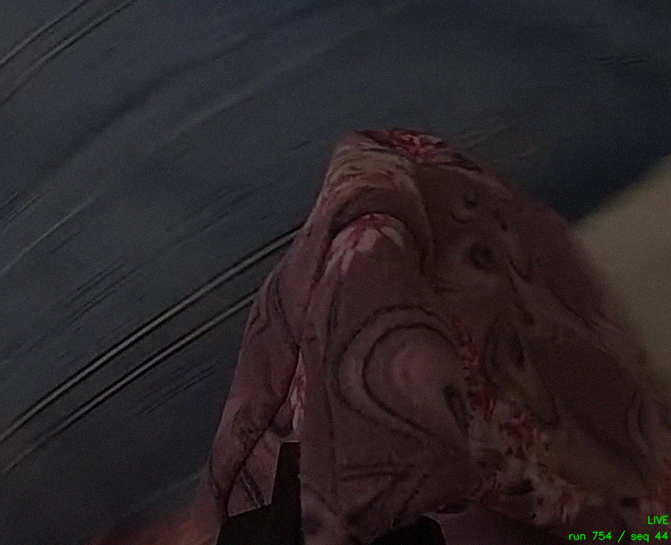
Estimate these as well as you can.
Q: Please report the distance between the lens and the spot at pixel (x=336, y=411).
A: Roughly 7.9cm.
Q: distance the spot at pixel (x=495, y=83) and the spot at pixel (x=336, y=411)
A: Roughly 23.4cm.
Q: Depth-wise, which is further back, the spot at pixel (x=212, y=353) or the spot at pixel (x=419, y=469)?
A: The spot at pixel (x=212, y=353).
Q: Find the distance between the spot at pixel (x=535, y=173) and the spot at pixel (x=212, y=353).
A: Roughly 18.1cm.
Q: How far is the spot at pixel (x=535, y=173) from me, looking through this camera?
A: Roughly 28.4cm.
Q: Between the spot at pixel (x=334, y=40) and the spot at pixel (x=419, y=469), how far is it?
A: Roughly 23.3cm.
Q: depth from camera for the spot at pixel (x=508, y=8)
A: Roughly 26.6cm.
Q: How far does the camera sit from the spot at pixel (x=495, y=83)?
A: Roughly 27.4cm.
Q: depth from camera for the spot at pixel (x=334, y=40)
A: Roughly 26.9cm.
